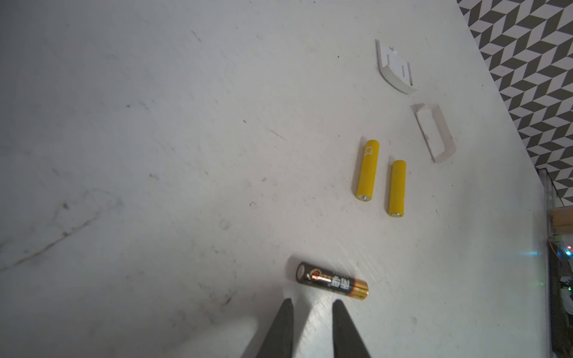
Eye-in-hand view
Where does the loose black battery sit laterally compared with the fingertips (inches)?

right: 0.5 inches

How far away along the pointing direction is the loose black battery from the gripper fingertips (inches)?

approx. 0.5 inches

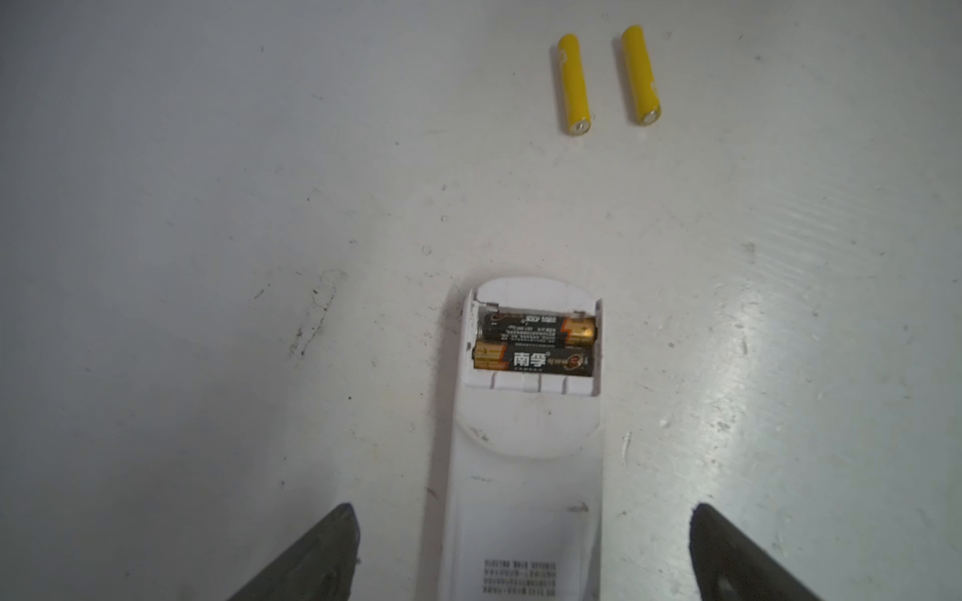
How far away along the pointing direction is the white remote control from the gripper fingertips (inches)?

approx. 1.0 inches

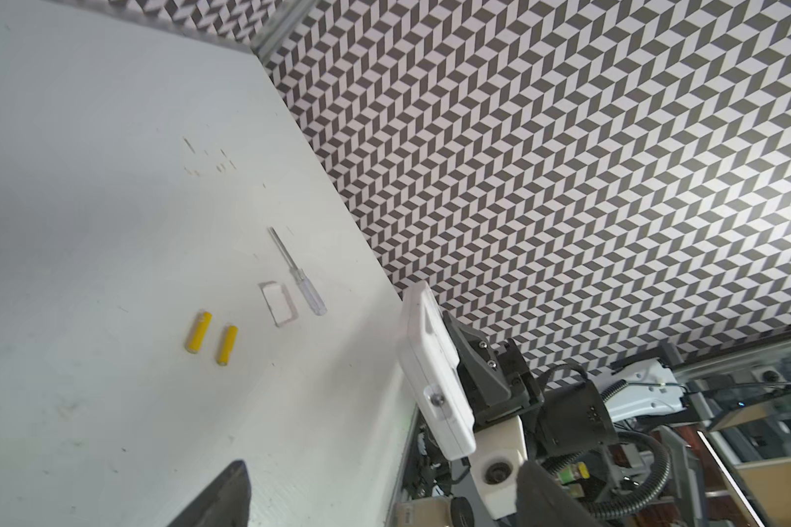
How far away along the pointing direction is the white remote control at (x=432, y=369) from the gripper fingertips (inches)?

approx. 3.5 inches

